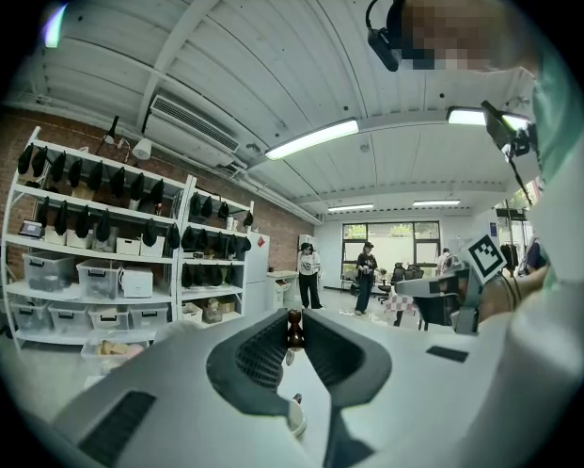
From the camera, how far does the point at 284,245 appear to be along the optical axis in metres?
4.593

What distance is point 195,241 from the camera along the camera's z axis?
158.3 centimetres

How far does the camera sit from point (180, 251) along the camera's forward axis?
4.738ft

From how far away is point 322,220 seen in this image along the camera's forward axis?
20.402ft

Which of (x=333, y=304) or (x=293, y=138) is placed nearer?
(x=293, y=138)

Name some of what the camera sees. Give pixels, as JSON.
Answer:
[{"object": "cup", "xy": [294, 416]}]

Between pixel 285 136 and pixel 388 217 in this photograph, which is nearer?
pixel 285 136

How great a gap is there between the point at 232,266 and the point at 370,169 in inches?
127.89

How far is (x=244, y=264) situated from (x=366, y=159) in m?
2.974

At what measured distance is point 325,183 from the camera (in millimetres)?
3523

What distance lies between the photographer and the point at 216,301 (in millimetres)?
2013

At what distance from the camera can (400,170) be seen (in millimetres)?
2442

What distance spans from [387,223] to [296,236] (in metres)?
3.679

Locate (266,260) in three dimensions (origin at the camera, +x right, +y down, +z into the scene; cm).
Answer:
(-52.1, 53.9, 283.4)

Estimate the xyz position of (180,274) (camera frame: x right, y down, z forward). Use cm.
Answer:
(-136.0, 47.9, 142.0)

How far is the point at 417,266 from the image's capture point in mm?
2987

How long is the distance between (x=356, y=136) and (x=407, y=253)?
483.0cm

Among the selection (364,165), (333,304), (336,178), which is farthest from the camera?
(333,304)
